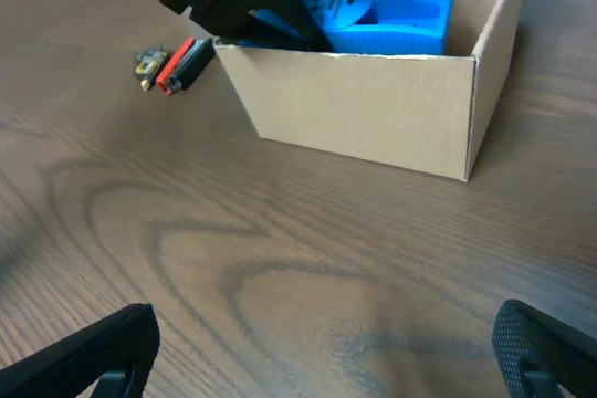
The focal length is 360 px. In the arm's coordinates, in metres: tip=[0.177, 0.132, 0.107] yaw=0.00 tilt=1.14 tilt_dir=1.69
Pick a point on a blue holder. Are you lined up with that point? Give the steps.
Blue holder: pixel (370, 27)
Spot straight below the gripper: below the picture
Gap right in the picture ≈ 0.026 m
Gap up in the picture ≈ 0.185 m
Picture right, in the arm's axes = (cos(yaw), sin(yaw)) = (cos(0.00), sin(0.00)) = (1.000, 0.000)
Picture up, in the arm's axes = (-sin(yaw), cos(yaw)) = (0.000, 1.000)
Move = gap right × picture right + gap up × picture up = 0.026 × (1.000, 0.000) + 0.185 × (0.000, 1.000) = (0.026, 0.185) m
Target = tip + move = (0.177, 0.132) + (0.026, 0.185) = (0.203, 0.317) m
Distance to move = √(0.026² + 0.185²) = 0.187 m
Lined up (within 0.02 m)? 0.187 ≥ 0.02, so no
